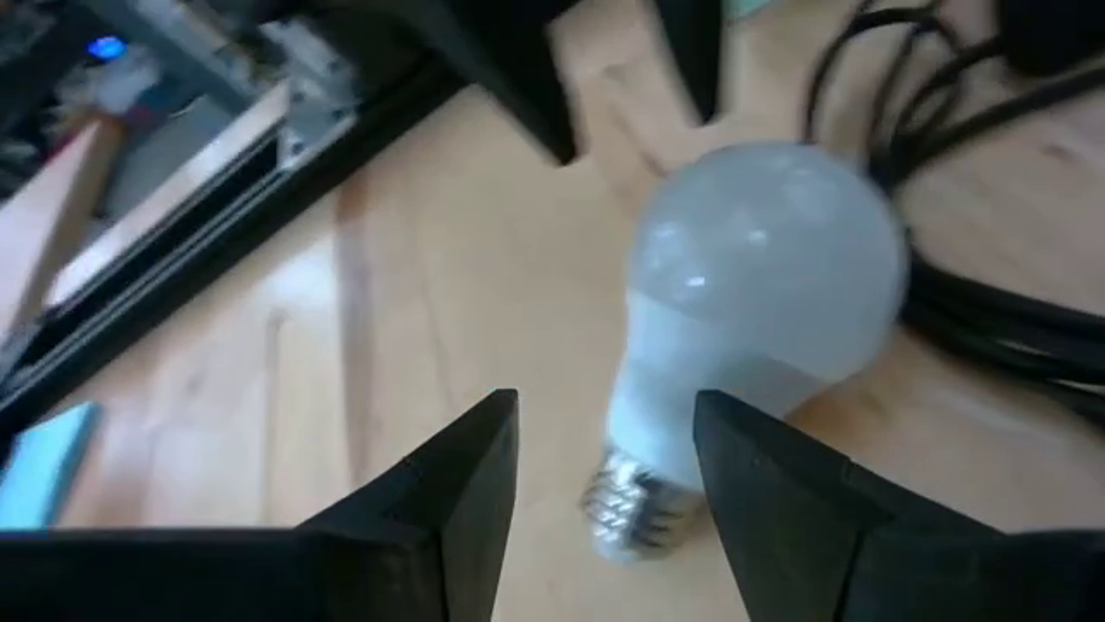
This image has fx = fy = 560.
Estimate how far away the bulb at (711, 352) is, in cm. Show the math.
Actual span ≈ 4.2 cm
Edges: (628, 336), (845, 378)
Span in pixels = √((845 - 628)² + (378 - 336)²) = 221 px
Distance from the camera = focal length · actual span / span in pixels = 560 · 4.2 / 221 = 10.6 cm
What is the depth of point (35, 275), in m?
0.51
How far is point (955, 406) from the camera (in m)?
0.12
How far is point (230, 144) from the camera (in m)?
0.41
